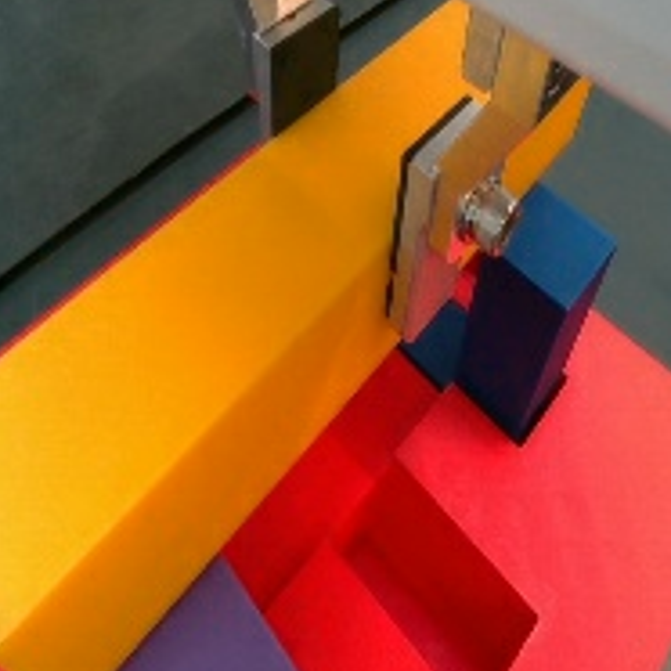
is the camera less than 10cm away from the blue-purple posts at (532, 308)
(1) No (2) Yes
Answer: (1)
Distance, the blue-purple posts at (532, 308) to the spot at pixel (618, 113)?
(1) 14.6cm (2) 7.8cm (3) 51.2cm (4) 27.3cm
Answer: (4)
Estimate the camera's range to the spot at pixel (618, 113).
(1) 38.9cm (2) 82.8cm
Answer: (1)
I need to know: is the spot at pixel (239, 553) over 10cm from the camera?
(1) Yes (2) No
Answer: (1)
